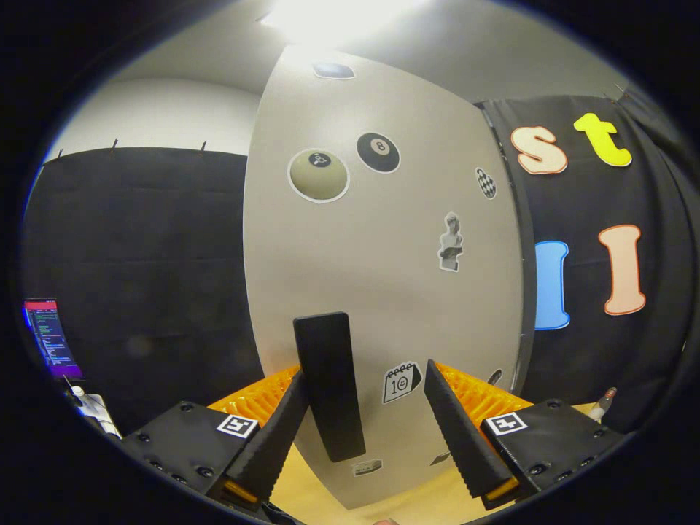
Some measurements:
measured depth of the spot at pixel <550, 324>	45.2 cm
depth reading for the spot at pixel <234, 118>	121.7 cm
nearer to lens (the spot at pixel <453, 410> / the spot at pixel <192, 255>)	the spot at pixel <453, 410>
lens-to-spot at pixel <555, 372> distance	41.5 cm
